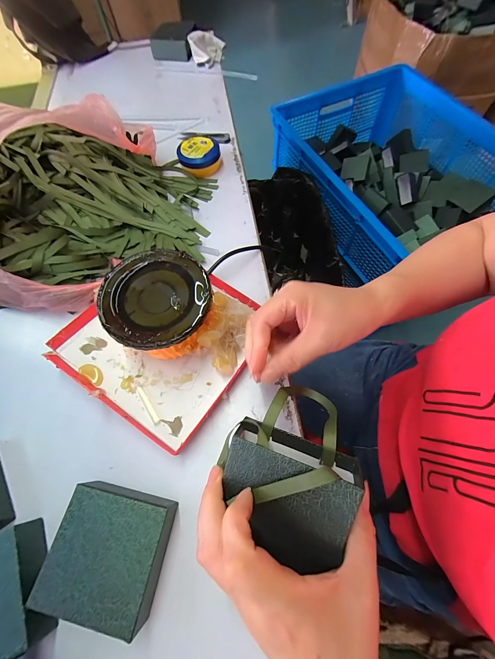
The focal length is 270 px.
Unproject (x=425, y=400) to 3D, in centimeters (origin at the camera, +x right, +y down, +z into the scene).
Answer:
(16.3, 6.5, 24.8)

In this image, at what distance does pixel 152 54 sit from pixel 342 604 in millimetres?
983

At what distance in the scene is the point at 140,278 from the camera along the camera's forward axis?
29.6 centimetres

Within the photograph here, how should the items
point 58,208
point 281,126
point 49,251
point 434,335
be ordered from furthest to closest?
point 281,126 > point 434,335 > point 58,208 > point 49,251

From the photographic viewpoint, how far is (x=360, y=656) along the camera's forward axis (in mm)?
155

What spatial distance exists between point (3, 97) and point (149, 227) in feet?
2.29

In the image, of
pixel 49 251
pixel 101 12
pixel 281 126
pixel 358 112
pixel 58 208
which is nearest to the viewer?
pixel 49 251

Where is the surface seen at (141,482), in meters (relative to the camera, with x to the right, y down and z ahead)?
(-0.111, 0.160, 0.283)

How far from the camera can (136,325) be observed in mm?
273

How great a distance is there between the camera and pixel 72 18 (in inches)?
23.33

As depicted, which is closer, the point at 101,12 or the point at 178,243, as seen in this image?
the point at 178,243

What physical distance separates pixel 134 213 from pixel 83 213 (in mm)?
77

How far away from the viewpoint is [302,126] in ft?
3.33

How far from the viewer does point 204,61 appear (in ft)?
2.00

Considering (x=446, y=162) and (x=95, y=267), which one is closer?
(x=95, y=267)

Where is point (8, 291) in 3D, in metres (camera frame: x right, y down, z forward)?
(-0.302, -0.048, 0.341)

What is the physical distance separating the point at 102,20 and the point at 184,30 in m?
1.81

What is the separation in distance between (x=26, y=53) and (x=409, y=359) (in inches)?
40.69

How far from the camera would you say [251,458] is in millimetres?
193

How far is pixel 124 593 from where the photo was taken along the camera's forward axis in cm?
21.9

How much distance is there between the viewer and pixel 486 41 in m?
1.10

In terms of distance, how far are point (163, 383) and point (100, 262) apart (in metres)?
0.21

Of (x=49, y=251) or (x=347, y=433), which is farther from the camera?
(x=347, y=433)
